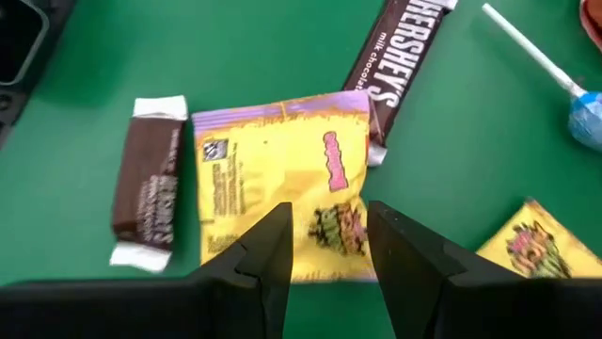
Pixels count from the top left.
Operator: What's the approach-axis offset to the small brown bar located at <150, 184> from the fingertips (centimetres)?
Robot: 2.7 centimetres more.
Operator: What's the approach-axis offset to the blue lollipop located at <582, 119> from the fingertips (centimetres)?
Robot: 1.8 centimetres more.
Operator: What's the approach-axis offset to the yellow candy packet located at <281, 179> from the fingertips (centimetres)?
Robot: 1.6 centimetres more.
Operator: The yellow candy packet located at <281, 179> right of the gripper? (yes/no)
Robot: No
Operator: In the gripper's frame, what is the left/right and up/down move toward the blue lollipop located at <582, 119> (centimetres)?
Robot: Aligning the claw with the blue lollipop located at <582, 119> in the end effector's frame takes 9.6 centimetres to the right and 3.3 centimetres up.
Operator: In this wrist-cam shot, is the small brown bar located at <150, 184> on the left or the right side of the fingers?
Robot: For the small brown bar located at <150, 184>, it's left.
